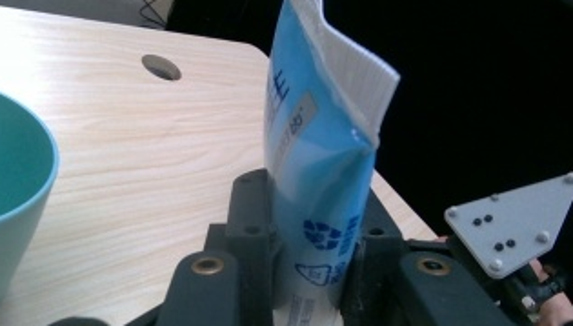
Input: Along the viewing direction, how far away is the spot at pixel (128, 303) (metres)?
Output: 0.243 m
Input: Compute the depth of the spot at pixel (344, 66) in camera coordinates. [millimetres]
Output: 68 mm
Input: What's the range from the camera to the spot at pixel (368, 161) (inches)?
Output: 2.7 in
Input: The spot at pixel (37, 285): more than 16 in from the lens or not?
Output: no
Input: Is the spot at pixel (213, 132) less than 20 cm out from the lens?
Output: no
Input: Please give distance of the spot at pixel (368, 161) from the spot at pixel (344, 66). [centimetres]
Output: 1.6 cm
